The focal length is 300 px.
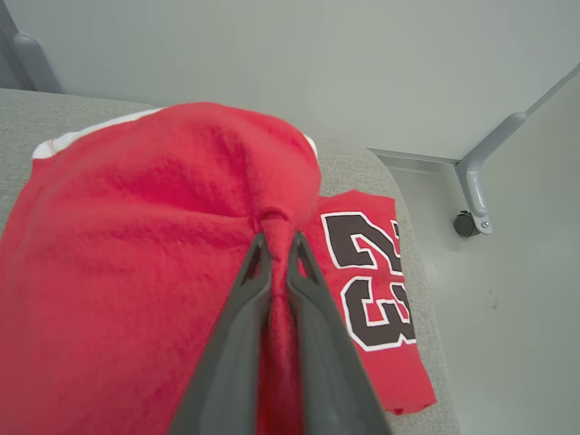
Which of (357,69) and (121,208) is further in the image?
(357,69)

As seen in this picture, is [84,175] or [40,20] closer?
[84,175]

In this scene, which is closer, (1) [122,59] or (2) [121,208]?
(2) [121,208]

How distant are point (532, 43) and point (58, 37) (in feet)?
2.647

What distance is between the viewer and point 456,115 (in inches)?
26.41

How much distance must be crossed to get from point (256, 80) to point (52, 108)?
390 mm

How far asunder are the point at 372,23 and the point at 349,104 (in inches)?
6.45

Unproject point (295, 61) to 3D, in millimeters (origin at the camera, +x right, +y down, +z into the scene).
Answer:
(10, -278, 528)

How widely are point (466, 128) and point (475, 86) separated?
10.7 cm

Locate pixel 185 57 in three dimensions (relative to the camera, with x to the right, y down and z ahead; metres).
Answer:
(-0.182, -0.281, 0.503)

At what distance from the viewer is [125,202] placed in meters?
0.120

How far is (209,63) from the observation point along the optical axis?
20.45 inches

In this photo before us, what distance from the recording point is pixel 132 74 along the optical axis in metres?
0.524

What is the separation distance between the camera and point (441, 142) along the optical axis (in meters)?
0.730

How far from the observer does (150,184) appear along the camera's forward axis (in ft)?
0.397

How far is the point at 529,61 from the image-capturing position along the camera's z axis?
55.2 cm

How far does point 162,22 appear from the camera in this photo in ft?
1.472
